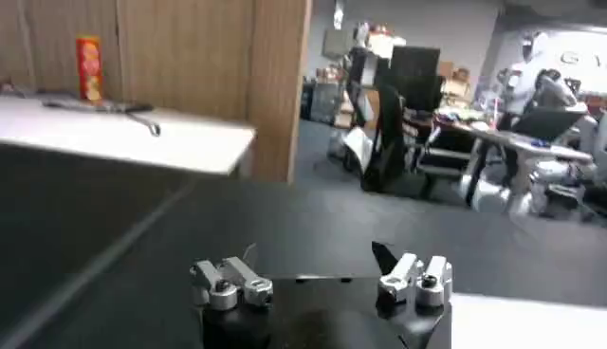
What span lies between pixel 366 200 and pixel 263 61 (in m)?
0.814

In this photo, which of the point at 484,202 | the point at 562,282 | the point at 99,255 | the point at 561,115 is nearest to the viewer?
the point at 99,255

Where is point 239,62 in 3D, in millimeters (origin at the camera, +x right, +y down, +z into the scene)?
(-257, -468, 1298)

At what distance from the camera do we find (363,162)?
131.48 inches

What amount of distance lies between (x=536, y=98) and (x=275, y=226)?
2883 millimetres

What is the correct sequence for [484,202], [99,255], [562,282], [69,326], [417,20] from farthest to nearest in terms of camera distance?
[417,20] → [484,202] → [562,282] → [99,255] → [69,326]

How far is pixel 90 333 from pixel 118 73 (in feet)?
4.217

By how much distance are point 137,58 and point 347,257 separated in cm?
125.2

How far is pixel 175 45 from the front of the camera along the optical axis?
4.087 ft

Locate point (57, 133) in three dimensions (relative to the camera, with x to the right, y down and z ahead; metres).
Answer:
(-0.569, -0.097, 0.725)

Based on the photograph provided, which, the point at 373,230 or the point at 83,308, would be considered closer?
the point at 83,308

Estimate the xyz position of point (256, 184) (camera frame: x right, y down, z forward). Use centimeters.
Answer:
(-8.1, 1.8, 56.6)

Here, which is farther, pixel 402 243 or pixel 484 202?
pixel 484 202

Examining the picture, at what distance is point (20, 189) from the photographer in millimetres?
429

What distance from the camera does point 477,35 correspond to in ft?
20.062

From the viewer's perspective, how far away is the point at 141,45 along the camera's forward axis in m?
1.228

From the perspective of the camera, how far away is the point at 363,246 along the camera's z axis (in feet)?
1.345

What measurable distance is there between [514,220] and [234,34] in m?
1.160

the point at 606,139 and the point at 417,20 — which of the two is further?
the point at 417,20

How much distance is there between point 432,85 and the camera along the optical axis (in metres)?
2.240

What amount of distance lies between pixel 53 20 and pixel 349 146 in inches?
107.21

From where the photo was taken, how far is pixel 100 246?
1.102 feet

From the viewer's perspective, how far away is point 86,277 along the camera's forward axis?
0.290 metres
